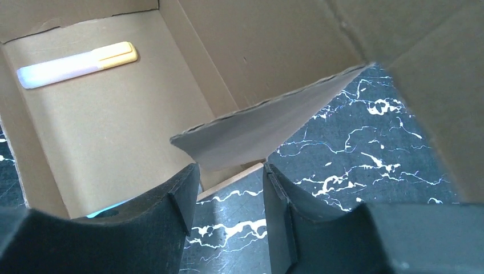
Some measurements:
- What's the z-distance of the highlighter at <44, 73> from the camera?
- About 10.2 in
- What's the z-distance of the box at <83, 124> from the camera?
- About 10.4 in
